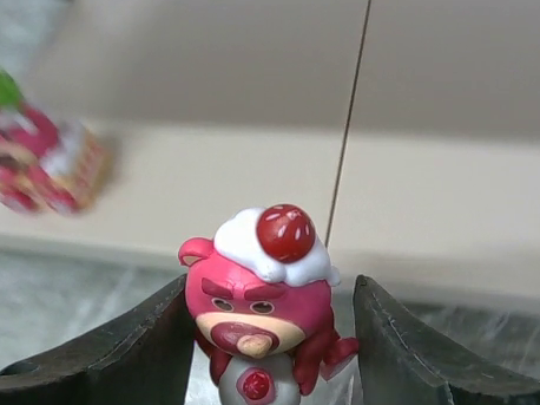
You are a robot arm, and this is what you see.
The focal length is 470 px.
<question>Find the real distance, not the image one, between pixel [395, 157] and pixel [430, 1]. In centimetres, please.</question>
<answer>~12.0 cm</answer>
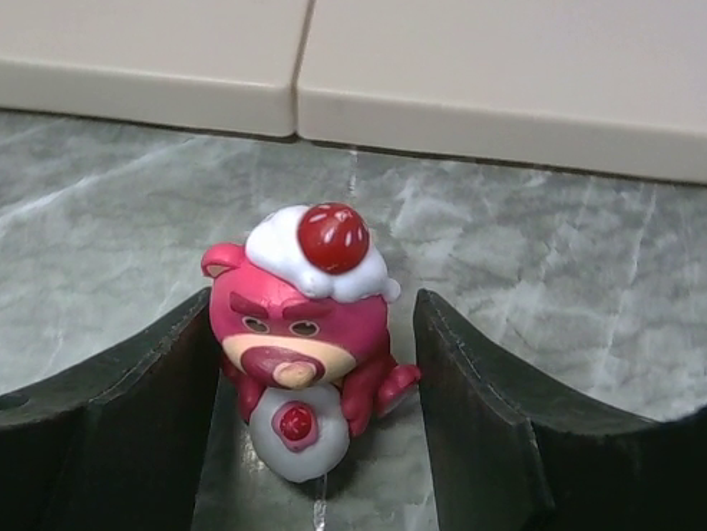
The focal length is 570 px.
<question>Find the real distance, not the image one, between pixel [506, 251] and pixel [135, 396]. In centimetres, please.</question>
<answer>~12.0 cm</answer>
